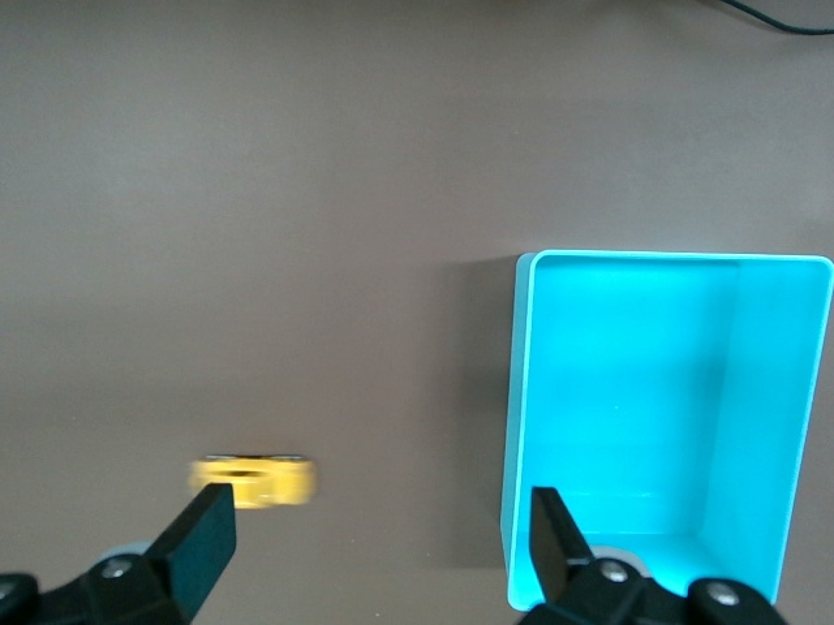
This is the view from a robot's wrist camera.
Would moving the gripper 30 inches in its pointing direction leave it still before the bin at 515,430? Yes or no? no
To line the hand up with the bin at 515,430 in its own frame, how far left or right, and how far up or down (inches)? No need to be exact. Go 4 inches right and 3 inches down.
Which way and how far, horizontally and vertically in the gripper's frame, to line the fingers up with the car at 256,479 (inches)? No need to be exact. Move 6 inches left and 6 inches down.
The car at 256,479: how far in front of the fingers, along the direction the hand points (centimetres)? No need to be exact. The car at 256,479 is 34 centimetres ahead.
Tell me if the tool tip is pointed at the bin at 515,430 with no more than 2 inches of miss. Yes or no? no
